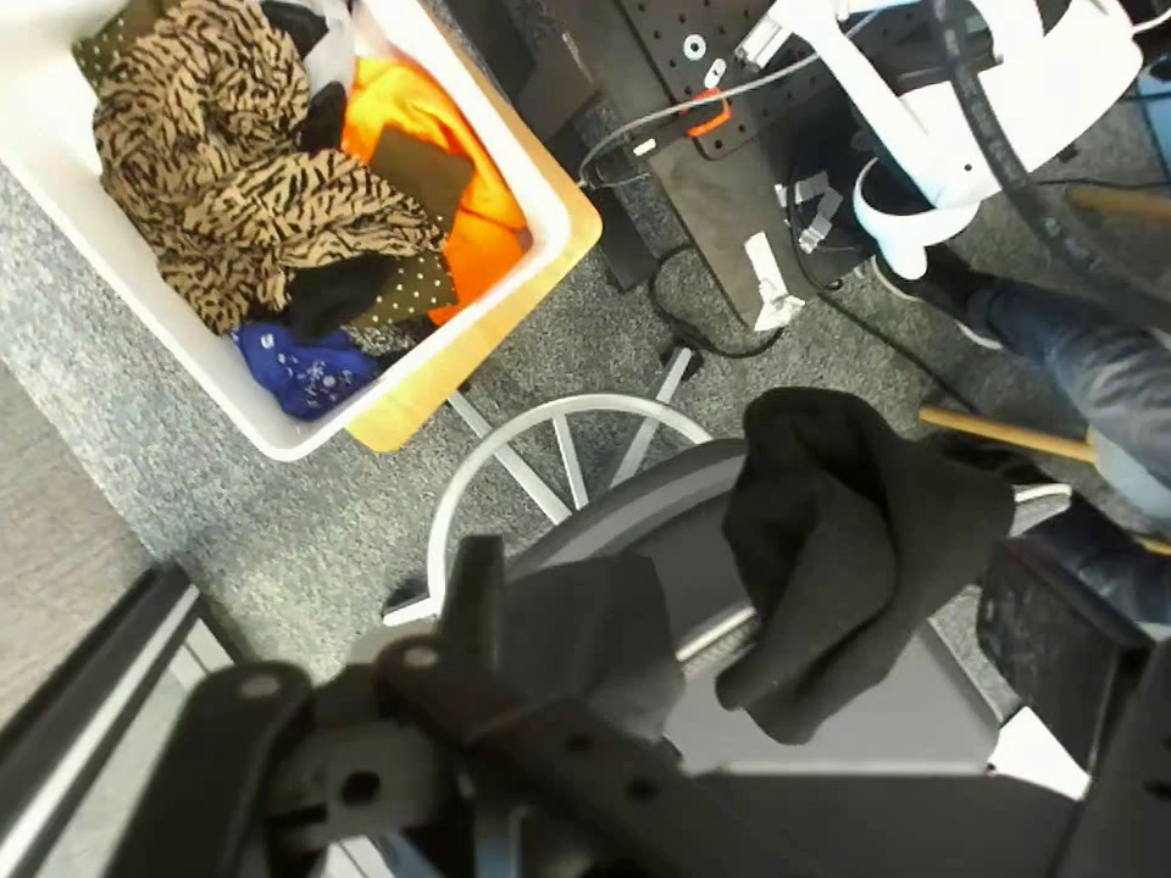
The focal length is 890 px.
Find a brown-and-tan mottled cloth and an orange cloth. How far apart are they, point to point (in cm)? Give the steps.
Brown-and-tan mottled cloth: at (247, 209), depth ≈ 71.5 cm
Orange cloth: at (398, 99), depth ≈ 72.6 cm
Difference in the image plane ≈ 15.0 cm
Depth difference = 72.6 − 71.5 = 1.1 cm
Straight-line distance = √(difference in the image plane² + depth difference²) = √(15.0² + 1.1²) = 15.0 cm
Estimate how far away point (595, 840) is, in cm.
7.9
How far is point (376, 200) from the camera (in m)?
0.721
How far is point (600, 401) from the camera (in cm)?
136.5
